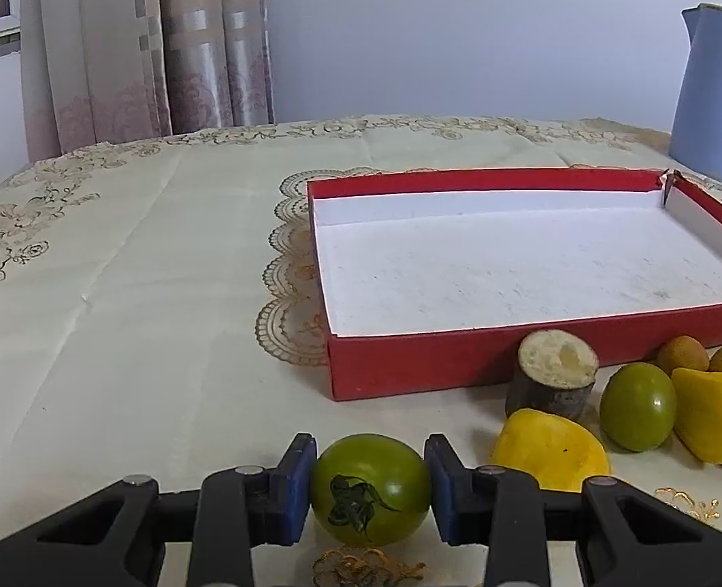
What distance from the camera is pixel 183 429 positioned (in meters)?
0.201

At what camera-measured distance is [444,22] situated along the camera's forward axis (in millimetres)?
1095

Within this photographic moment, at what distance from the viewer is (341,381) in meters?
0.209

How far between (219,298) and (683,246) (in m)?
0.336

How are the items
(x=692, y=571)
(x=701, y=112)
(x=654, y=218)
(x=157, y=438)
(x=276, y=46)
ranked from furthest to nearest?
(x=276, y=46), (x=701, y=112), (x=654, y=218), (x=157, y=438), (x=692, y=571)

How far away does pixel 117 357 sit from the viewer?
24.3cm

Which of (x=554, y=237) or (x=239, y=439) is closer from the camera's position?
(x=239, y=439)

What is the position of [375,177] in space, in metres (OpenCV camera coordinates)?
(0.010, -0.082, 0.356)

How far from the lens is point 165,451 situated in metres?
0.190

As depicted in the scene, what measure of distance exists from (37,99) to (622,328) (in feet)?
3.178

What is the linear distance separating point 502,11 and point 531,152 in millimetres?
731

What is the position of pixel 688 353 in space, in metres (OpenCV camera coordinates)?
(0.155, 0.026, 0.205)

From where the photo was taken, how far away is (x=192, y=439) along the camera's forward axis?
0.643 feet

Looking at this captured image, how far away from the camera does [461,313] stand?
26.6cm

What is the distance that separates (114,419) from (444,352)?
0.487 feet

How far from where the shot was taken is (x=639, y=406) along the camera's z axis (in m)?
0.172

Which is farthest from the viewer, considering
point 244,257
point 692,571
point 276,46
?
point 276,46

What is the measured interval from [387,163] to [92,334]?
0.325 meters

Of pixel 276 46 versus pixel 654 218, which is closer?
pixel 654 218

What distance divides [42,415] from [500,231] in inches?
12.03

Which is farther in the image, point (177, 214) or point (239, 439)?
point (177, 214)

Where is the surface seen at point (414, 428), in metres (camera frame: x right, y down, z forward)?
(0.022, 0.055, 0.201)

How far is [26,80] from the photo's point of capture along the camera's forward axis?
2.423 ft
